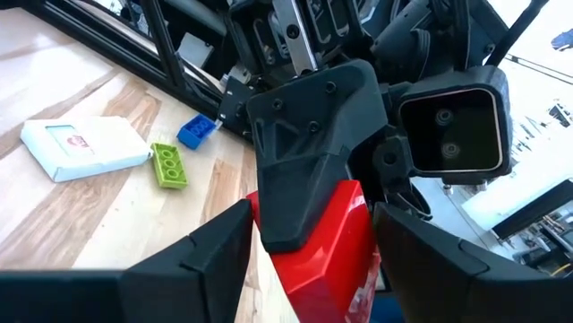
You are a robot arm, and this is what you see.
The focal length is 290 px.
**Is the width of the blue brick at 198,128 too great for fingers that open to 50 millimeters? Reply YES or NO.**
NO.

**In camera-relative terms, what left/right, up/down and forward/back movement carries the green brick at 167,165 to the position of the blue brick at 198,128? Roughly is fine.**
Right 15 millimeters, up 53 millimeters, forward 73 millimeters.

